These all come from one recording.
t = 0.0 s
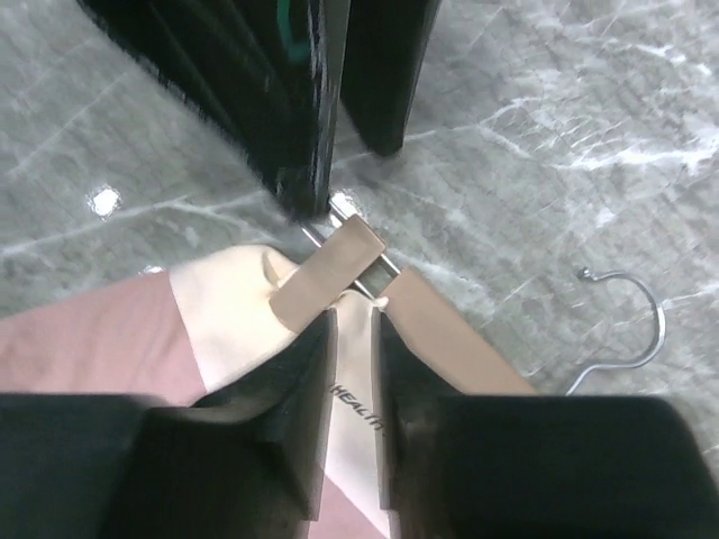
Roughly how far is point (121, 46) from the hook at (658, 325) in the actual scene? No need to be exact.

246 millimetres

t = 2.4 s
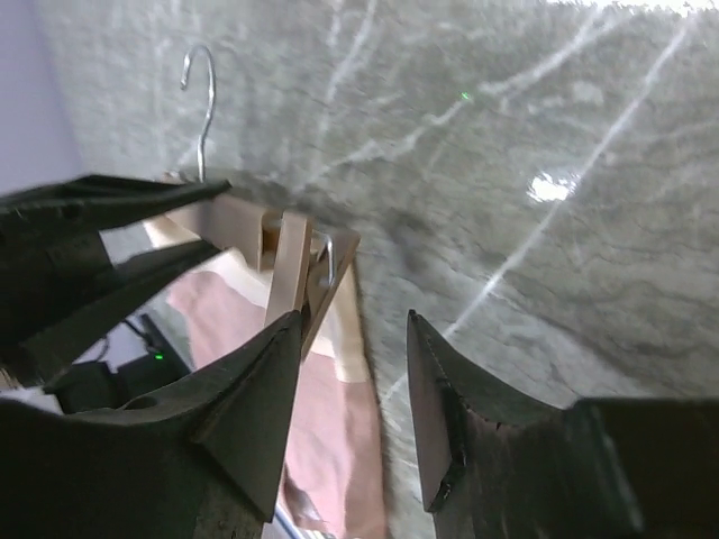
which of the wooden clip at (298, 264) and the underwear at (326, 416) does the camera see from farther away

The underwear

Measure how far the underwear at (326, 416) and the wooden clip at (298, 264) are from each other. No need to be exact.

168 millimetres

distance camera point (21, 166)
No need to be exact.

627 millimetres

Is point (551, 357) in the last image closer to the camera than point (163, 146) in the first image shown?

Yes

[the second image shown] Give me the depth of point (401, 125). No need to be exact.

169 millimetres

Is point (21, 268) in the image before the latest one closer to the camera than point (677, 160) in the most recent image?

No

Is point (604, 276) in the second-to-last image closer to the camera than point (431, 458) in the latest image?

No

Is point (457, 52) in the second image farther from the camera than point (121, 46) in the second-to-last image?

Yes

